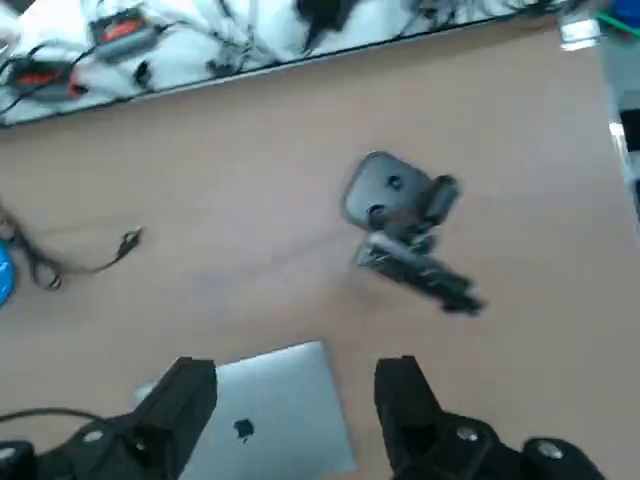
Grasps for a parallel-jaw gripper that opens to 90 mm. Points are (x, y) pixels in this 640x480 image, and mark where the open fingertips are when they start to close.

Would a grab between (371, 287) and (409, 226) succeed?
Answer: Yes

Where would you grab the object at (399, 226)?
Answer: [[380, 284], [437, 242]]

